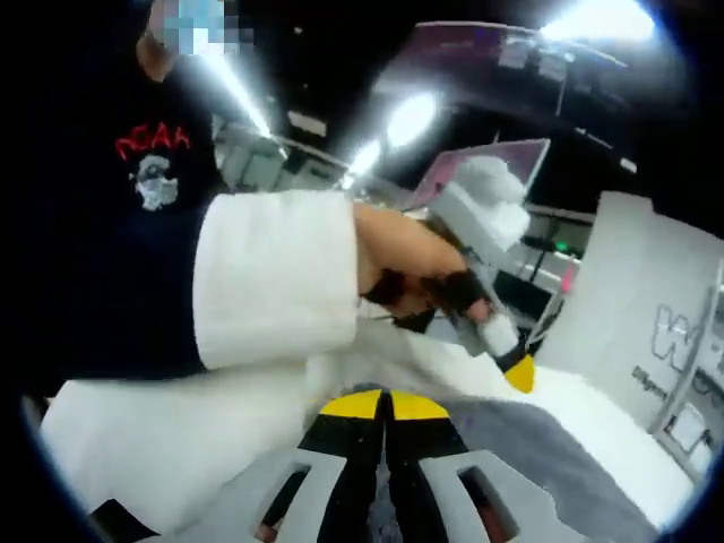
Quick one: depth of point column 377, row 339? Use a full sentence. From the viewpoint of this photo, point column 377, row 339 is 27.6 centimeters away.
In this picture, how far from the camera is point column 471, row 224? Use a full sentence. The z-distance from the camera to point column 471, row 224 is 15.9 centimeters.
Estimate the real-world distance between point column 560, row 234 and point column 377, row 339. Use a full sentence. The Euclidean distance from point column 560, row 234 to point column 377, row 339 measures 375.9 centimeters.
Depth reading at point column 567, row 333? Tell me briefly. Point column 567, row 333 is at a depth of 183.6 centimeters.
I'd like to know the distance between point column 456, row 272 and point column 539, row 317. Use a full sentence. The vector from point column 456, row 272 to point column 539, row 317 has a length of 266.5 centimeters.
